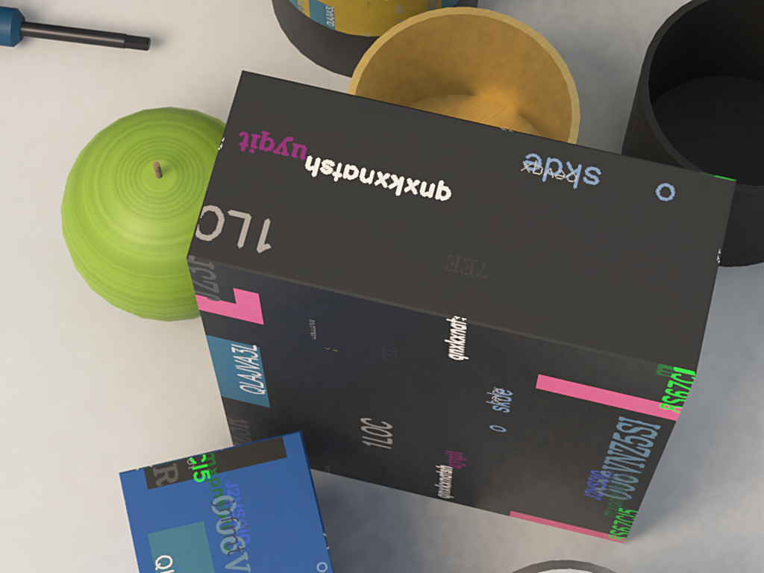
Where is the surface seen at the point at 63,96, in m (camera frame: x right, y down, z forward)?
(-0.131, -0.078, 0.895)

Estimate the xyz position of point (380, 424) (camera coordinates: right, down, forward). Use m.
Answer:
(0.000, 0.048, 0.758)

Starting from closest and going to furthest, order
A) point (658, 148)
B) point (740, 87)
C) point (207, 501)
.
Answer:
point (207, 501), point (658, 148), point (740, 87)

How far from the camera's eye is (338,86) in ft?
2.939

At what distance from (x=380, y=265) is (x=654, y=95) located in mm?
271

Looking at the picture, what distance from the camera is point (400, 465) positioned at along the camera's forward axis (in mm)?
802

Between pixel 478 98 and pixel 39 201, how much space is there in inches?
7.22

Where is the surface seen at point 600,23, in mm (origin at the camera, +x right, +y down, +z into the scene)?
(91, -110, 905)

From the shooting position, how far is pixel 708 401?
0.848 m

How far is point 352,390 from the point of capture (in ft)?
2.393

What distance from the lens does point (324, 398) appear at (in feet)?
2.445

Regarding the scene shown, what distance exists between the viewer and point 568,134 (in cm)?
82.3

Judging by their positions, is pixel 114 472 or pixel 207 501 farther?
pixel 114 472

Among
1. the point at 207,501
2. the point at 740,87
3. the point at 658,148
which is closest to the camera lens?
the point at 207,501

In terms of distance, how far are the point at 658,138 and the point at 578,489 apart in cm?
13.5

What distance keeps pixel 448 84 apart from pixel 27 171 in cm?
17.5

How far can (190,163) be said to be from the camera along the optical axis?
2.635ft

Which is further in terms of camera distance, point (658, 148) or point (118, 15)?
point (118, 15)

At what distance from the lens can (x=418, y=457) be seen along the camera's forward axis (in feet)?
2.581

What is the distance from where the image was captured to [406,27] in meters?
0.821

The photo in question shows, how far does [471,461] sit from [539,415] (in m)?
0.076

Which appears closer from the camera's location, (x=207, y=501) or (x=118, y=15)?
(x=207, y=501)

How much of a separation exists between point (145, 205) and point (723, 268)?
0.772 feet
